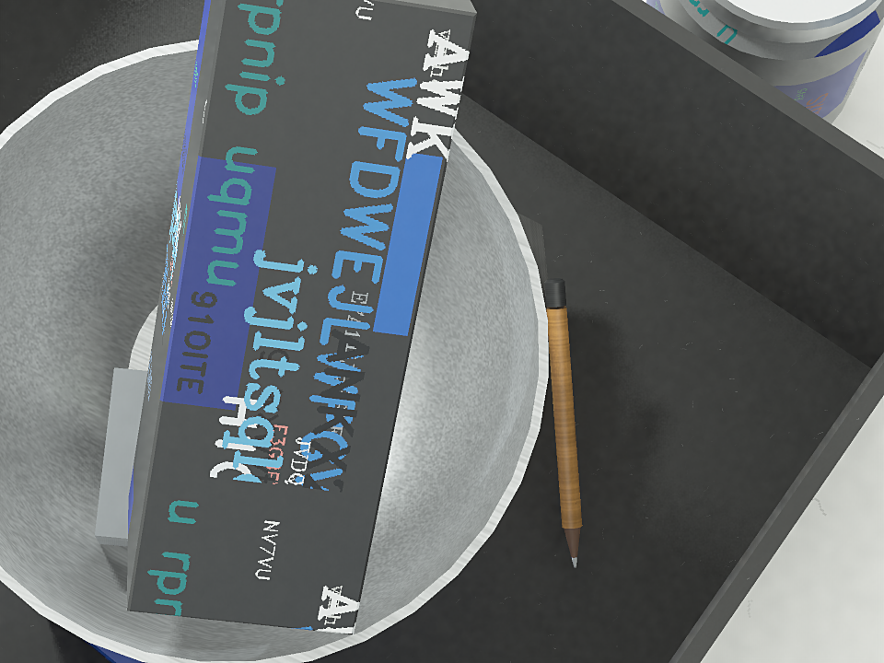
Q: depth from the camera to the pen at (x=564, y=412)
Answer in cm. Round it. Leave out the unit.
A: 82
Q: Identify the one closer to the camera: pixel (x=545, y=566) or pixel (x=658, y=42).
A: pixel (x=658, y=42)
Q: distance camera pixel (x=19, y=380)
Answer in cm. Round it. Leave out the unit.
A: 75
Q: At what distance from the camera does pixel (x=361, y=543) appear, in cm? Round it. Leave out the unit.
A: 66
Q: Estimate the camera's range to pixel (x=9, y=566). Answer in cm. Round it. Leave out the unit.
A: 70
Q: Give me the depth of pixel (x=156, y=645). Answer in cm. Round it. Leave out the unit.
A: 70
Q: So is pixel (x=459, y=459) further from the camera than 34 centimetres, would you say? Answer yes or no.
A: yes
